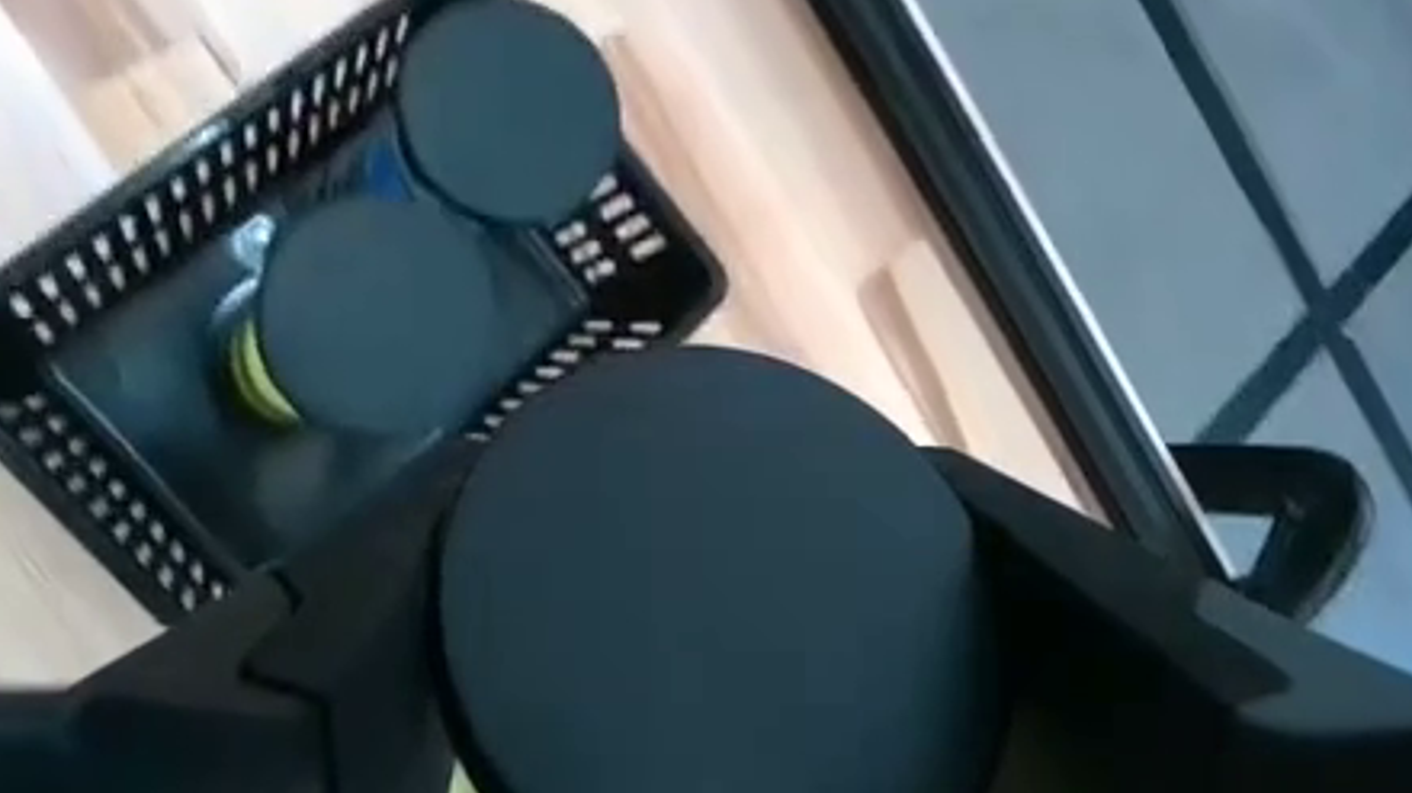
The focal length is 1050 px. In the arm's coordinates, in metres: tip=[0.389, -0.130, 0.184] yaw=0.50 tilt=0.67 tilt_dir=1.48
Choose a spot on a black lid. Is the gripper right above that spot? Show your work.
Black lid: at (717, 569)
Going straight down, the gripper lands at: (701, 488)
Error right in the image ≈ -0.013 m
Error up in the image ≈ -0.007 m
Image right, in the arm's axes = (cos(yaw), sin(yaw)) = (cos(0.50), sin(0.50)) = (0.878, 0.479)
Image up, in the arm's axes = (-sin(yaw), cos(yaw)) = (-0.479, 0.878)
Move = error right × image right + error up × image up = -0.013 × (0.878, 0.479) + (-0.007) × (-0.479, 0.878) = (-0.008, -0.012) m
Target = tip + move = (0.389, -0.130) + (-0.008, -0.012) = (0.381, -0.142) m
Length of the move = √((-0.008)² + (-0.012)²) = 0.014 m
Lined up (within 0.02 m)? 0.014 < 0.02, so yes
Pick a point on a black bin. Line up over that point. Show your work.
Black bin: at (88, 354)
Going straight down, the gripper lands at: (701, 488)
Error right in the image ≈ -0.068 m
Error up in the image ≈ 0.032 m
Image right, in the arm's axes = (cos(yaw), sin(yaw)) = (cos(0.50), sin(0.50)) = (0.878, 0.479)
Image up, in the arm's axes = (-sin(yaw), cos(yaw)) = (-0.479, 0.878)
Move = error right × image right + error up × image up = -0.068 × (0.878, 0.479) + 0.032 × (-0.479, 0.878) = (-0.075, -0.004) m
Target = tip + move = (0.389, -0.130) + (-0.075, -0.004) = (0.314, -0.134) m
Length of the move = √((-0.075)² + (-0.004)²) = 0.075 m
Lined up already (within 0.02 m)? 0.075 ≥ 0.02, so no
